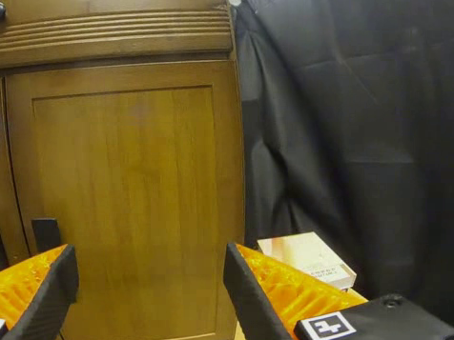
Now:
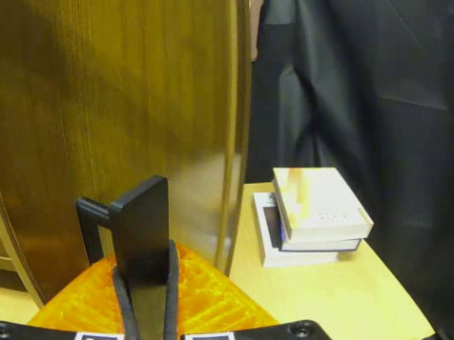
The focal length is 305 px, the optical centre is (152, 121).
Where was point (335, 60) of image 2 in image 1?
[302, 129]
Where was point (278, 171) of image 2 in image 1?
[262, 242]
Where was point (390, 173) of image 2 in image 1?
[366, 227]
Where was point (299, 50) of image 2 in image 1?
[268, 123]
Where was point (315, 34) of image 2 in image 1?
[282, 107]
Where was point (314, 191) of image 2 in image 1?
[297, 255]
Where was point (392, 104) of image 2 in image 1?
[361, 165]
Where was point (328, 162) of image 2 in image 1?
[306, 226]
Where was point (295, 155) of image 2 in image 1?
[272, 223]
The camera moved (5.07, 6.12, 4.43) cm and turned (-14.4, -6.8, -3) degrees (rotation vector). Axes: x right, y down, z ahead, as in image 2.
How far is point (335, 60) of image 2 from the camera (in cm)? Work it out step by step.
In image 1: (302, 129)
Lens distortion: too large to triangulate
Depth ~ 96.4 cm
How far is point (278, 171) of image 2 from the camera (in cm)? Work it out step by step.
In image 1: (262, 242)
Lens distortion: too large to triangulate
Depth ~ 67.5 cm
